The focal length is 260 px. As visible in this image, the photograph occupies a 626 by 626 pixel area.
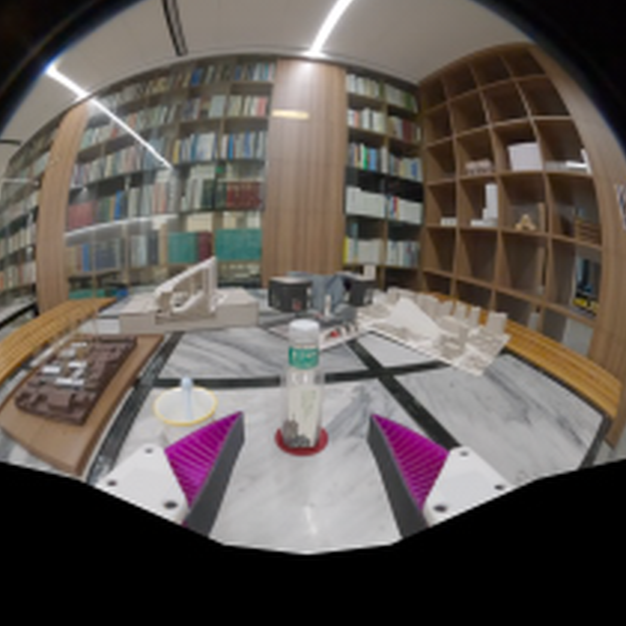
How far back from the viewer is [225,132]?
199.6 centimetres

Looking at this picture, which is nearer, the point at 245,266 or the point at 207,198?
the point at 207,198

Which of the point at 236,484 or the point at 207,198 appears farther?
the point at 207,198

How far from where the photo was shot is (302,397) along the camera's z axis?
0.348 m

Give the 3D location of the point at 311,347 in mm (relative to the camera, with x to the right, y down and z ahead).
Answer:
(-2, 44, 336)

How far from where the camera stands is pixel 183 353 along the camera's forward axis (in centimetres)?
69.1

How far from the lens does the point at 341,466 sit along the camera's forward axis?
1.138 feet

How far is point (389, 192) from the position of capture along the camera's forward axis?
3090 mm

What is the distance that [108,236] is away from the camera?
187.5 cm

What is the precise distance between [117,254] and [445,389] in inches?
107.35

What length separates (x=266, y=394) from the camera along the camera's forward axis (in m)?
0.534

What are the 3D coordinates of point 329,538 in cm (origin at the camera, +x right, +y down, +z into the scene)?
(2.2, 26.9, 22.1)

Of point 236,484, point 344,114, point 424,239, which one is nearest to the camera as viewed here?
point 236,484

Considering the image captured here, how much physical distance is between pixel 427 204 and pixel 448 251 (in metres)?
0.604

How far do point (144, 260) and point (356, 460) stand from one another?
2.461 metres

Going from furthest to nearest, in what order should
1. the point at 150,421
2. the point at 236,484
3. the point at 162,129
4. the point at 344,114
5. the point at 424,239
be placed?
1. the point at 424,239
2. the point at 344,114
3. the point at 162,129
4. the point at 150,421
5. the point at 236,484

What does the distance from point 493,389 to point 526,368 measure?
267 millimetres

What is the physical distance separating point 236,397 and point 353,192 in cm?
234.9

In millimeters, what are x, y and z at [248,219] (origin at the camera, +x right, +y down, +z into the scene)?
(-587, -870, 2252)

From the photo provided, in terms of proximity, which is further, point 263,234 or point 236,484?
point 263,234

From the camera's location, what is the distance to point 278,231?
2.279 meters

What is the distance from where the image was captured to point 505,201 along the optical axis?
1.538 meters

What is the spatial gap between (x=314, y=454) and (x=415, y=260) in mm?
2782
